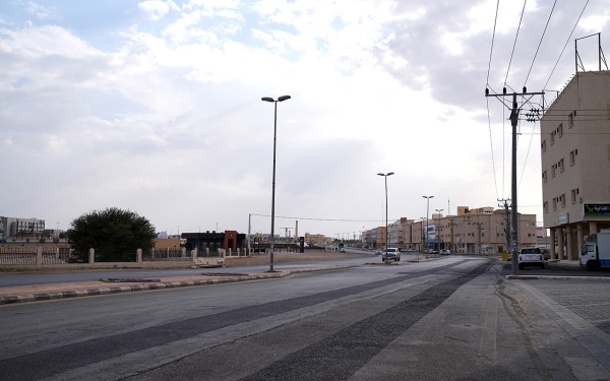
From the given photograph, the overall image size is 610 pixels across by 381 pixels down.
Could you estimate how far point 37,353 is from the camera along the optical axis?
290 inches

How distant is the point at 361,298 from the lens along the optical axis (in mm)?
16547

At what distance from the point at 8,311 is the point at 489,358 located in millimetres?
11305

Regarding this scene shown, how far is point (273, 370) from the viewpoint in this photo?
6371 mm

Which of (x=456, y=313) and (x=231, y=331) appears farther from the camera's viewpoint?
(x=456, y=313)

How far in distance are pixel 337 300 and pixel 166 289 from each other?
27.1ft

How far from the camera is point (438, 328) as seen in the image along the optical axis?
33.3ft

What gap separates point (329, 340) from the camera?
8.55 m

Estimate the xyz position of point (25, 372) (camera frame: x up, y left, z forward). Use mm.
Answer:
(-2202, 3376, 6219)

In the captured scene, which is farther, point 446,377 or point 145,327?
point 145,327

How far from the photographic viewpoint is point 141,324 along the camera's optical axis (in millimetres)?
10281

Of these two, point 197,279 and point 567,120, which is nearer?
point 197,279

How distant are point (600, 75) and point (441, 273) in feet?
101

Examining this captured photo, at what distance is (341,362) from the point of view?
272 inches

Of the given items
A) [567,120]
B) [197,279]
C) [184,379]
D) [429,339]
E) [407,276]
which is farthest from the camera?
[567,120]

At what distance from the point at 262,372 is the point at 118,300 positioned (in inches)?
424

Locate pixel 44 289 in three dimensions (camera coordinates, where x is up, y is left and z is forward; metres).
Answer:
(-3.48, 9.20, 18.12)

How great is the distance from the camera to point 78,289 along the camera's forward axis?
1828cm

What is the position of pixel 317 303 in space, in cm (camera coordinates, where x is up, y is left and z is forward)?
(-324, -36, 1476)

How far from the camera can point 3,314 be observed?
472 inches

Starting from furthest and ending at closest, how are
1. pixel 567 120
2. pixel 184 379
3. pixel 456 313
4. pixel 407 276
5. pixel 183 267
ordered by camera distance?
pixel 567 120 > pixel 183 267 > pixel 407 276 > pixel 456 313 > pixel 184 379

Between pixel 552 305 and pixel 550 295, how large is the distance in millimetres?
3912

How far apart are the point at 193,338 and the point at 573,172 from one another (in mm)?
54960
